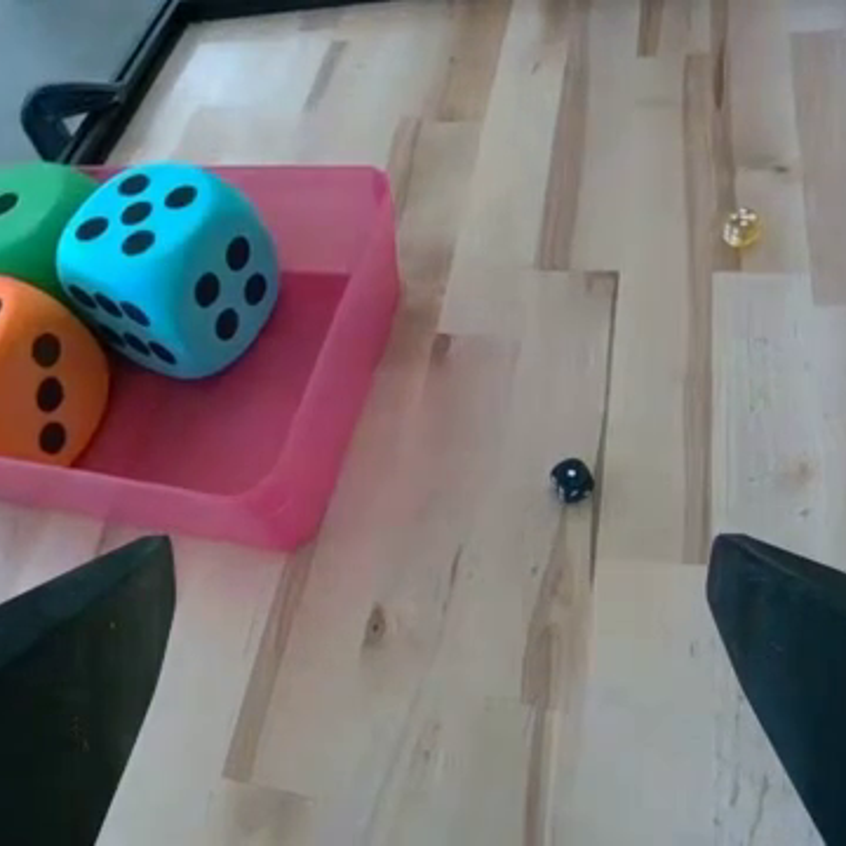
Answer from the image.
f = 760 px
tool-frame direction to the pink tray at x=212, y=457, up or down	down
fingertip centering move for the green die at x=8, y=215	201 mm left / 27 mm up
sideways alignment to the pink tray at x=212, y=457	93 mm left
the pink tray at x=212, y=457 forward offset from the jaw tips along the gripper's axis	254 mm
